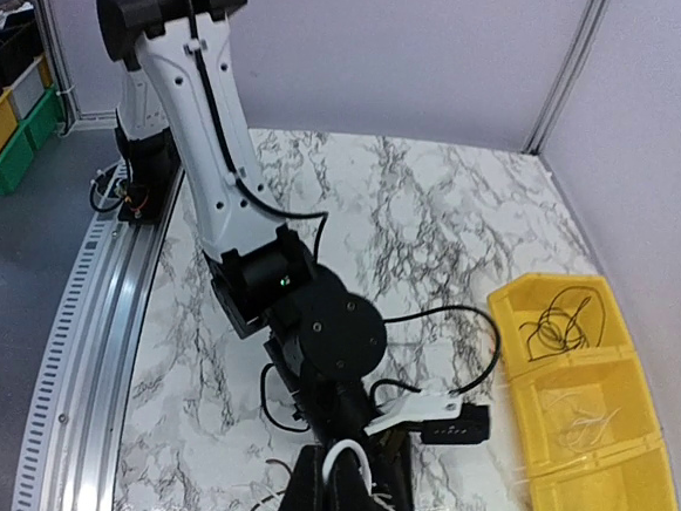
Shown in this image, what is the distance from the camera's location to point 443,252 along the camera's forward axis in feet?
1.92

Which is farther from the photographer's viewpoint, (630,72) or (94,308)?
(630,72)

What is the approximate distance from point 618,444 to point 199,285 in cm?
53.8

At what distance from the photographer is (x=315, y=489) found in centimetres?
7.2

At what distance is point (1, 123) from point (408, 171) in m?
0.73

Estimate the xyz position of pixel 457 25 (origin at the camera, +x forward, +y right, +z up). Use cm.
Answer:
(64.1, 21.9, 42.1)

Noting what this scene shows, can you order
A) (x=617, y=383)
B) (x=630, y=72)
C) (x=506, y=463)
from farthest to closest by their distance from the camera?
1. (x=630, y=72)
2. (x=617, y=383)
3. (x=506, y=463)

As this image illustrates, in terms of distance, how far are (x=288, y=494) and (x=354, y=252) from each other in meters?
0.50

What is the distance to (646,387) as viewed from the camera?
1.267 feet

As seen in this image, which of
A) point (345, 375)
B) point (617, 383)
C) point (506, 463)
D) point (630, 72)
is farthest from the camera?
point (630, 72)

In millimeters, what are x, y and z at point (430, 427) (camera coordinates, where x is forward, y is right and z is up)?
(283, 69, -130)

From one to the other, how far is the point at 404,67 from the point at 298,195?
339 mm

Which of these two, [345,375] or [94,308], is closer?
[345,375]

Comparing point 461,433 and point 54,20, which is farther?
point 54,20

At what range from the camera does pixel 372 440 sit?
288 millimetres

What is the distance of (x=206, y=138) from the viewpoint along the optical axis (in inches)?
10.17

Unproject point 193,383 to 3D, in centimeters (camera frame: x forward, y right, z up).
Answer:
(41.3, -16.1, -14.3)

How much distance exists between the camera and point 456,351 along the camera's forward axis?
484 mm

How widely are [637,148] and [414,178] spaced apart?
1.322 feet

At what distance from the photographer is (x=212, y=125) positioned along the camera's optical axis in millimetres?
258

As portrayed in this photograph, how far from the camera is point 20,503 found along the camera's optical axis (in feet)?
0.92

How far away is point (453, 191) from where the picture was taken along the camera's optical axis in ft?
2.22

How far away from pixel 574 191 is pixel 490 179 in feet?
0.63
